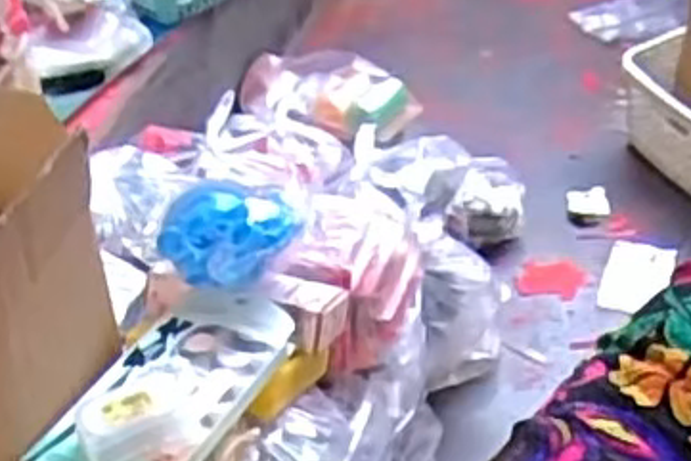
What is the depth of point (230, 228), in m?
0.719
